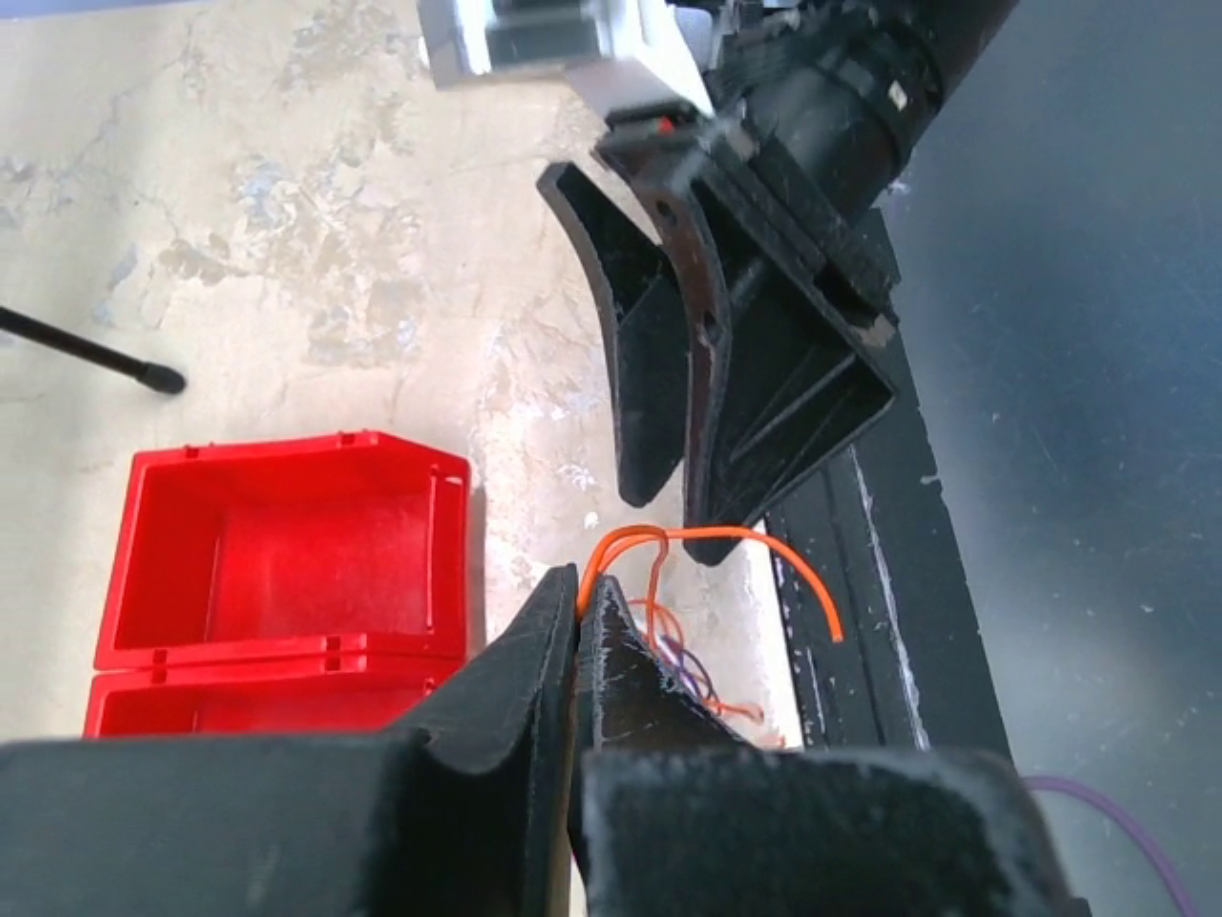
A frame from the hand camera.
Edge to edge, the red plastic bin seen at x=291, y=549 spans 11.9 cm.
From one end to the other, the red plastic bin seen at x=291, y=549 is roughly 18.2 cm.
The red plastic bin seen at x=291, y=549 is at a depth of 46.9 cm.
